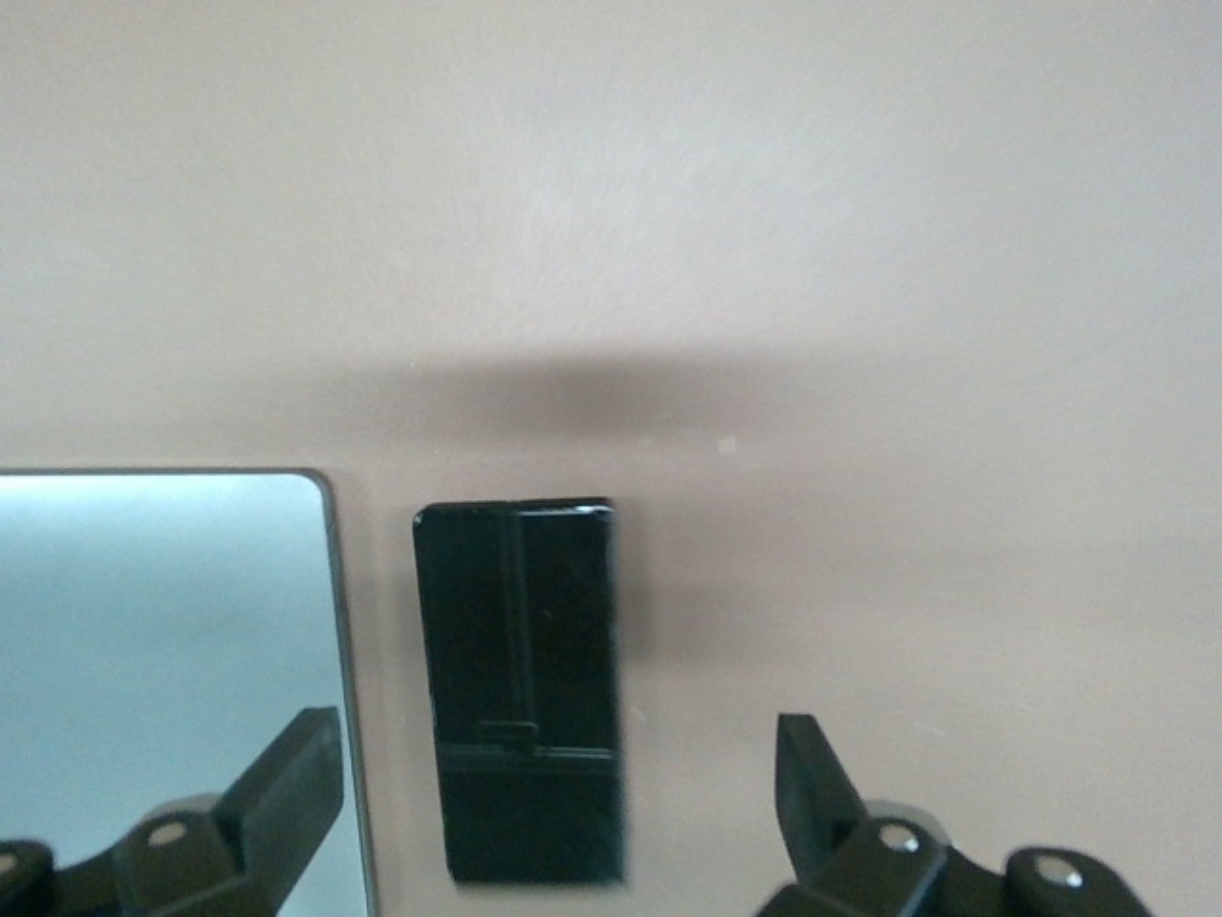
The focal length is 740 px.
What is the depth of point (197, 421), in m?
0.267
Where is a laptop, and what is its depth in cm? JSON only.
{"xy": [172, 667], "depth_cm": 28.0}
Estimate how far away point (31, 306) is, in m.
0.260
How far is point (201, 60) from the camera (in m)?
0.242
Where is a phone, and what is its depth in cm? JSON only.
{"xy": [524, 688], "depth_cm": 27.6}
